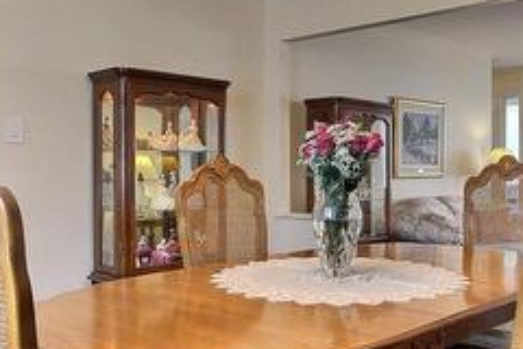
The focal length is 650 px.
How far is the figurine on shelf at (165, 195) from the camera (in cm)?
389.0
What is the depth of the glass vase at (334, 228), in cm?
214.8
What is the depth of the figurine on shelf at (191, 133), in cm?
404.7
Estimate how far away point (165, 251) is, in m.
3.853
